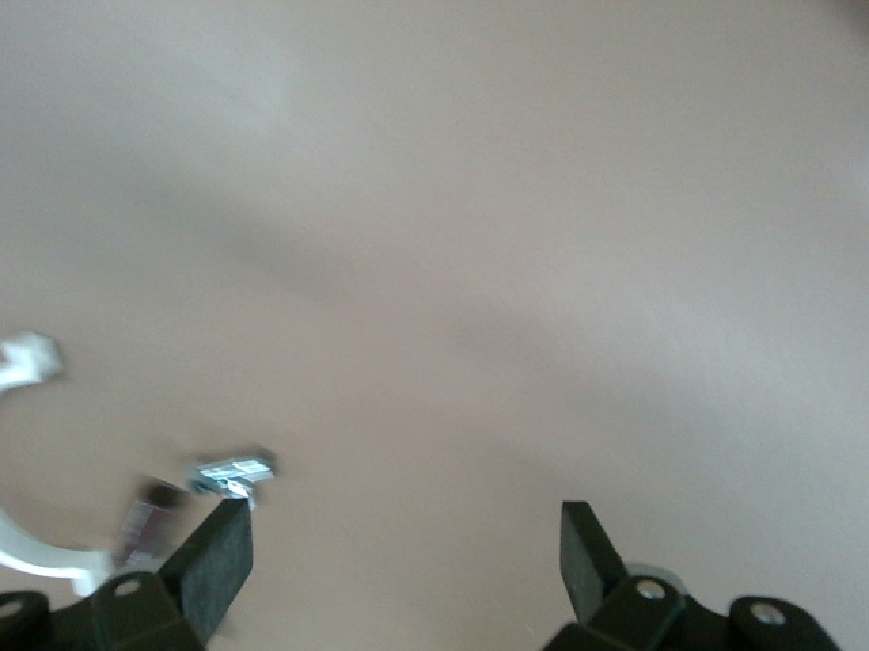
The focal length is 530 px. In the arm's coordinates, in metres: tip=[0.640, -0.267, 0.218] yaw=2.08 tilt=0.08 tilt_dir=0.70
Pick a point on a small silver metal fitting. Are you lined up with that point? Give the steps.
Small silver metal fitting: pixel (232, 472)
Where the gripper would land: (419, 366)
Offset right in the image ≈ -0.137 m
Offset up in the image ≈ -0.073 m
Image right, in the arm's axes = (cos(yaw), sin(yaw)) = (cos(2.08), sin(2.08)) = (-0.487, 0.873)
Image up, in the arm's axes = (-sin(yaw), cos(yaw)) = (-0.873, -0.487)
Move = offset right × image right + offset up × image up = -0.137 × (-0.487, 0.873) + (-0.073) × (-0.873, -0.487) = (0.130, -0.084) m
Target = tip + move = (0.640, -0.267) + (0.130, -0.084) = (0.770, -0.351) m
Distance to move = √(0.130² + (-0.084)²) = 0.155 m
Lined up (within 0.02 m)? 0.155 ≥ 0.02, so no
